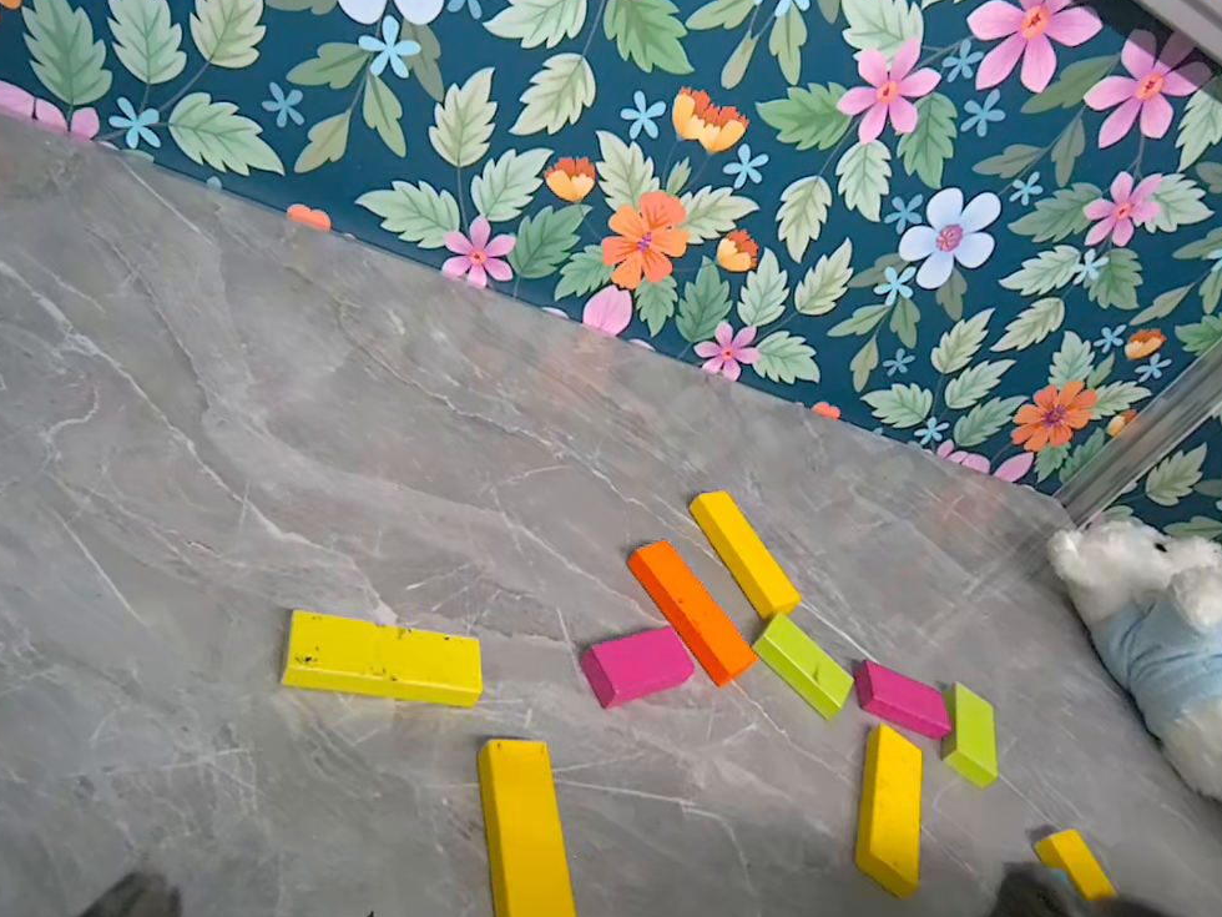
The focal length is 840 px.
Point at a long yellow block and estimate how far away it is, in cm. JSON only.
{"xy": [363, 658], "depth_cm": 37.2}
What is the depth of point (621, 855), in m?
0.380
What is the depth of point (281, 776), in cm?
33.5
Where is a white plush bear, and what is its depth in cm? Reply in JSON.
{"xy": [1154, 584], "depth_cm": 64.3}
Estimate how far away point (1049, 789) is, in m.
0.554
